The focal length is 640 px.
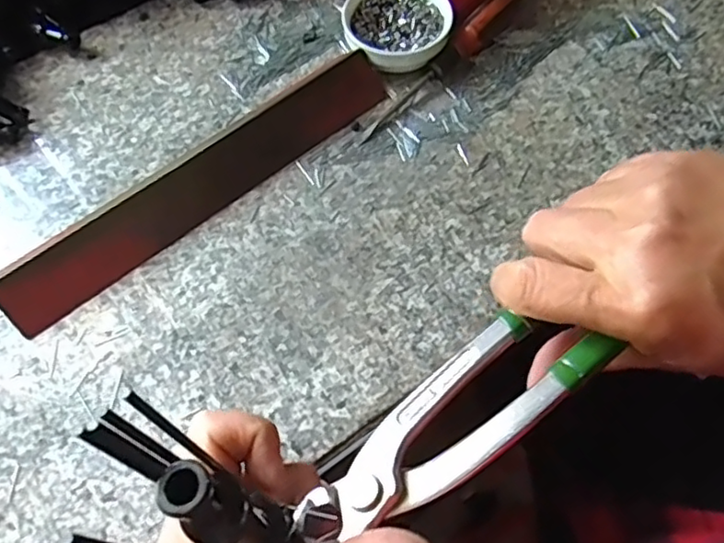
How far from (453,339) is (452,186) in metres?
0.10

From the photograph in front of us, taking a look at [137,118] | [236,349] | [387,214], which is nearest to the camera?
[236,349]

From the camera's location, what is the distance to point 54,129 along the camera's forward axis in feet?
1.39

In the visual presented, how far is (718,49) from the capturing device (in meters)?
0.43

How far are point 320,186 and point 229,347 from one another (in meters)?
0.12

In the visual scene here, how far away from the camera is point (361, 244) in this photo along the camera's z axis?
1.222 feet

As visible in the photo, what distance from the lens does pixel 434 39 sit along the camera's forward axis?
1.366ft

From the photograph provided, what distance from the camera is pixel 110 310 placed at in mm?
359

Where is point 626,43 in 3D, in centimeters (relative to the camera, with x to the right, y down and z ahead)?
(18.5, -15.9, 43.8)

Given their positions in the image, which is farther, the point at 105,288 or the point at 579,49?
the point at 579,49

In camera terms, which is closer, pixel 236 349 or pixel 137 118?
pixel 236 349

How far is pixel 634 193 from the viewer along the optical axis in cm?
22.1

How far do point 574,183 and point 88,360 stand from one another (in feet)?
0.98

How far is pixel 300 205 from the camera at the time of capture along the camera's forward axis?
386mm

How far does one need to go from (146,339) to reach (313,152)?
15.3 cm

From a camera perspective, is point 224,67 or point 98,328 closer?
point 98,328

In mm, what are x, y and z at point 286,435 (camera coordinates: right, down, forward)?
(-38, 82, 323)

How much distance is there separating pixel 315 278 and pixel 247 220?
0.06 m

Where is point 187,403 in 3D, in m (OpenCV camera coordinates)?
(-0.091, 0.069, 0.333)

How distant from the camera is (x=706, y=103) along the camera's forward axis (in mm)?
412

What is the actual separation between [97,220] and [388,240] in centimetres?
16.7

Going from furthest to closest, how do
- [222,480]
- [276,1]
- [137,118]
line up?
[276,1], [137,118], [222,480]

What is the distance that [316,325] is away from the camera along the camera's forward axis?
350 mm
